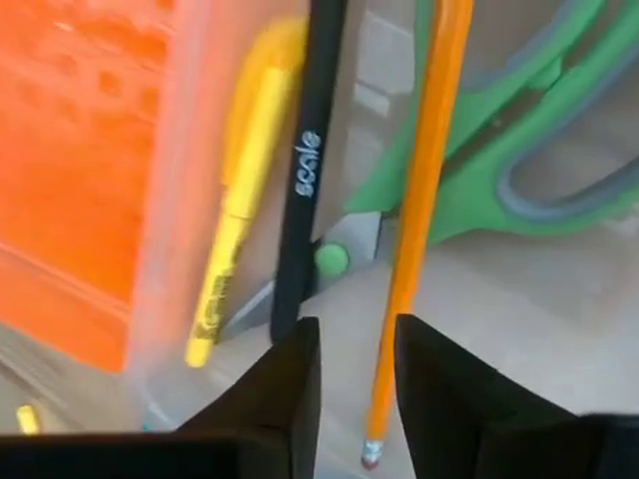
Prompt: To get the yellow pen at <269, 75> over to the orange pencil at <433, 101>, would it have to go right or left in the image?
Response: right

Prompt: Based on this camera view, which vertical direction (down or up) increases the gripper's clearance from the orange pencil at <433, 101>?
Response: down

